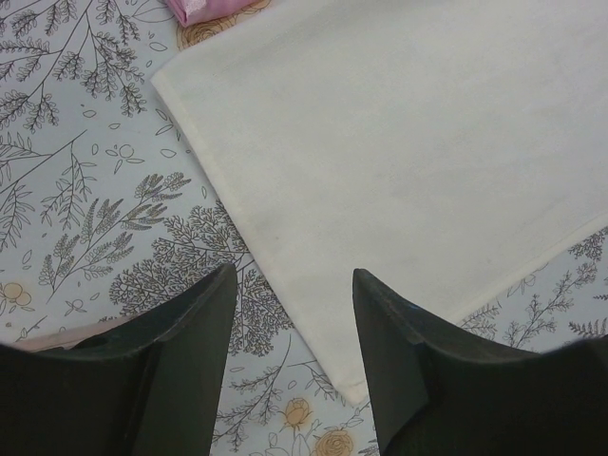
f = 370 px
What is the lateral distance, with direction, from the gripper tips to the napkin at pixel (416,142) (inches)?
right 3.2
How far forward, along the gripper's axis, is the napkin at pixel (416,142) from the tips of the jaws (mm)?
125
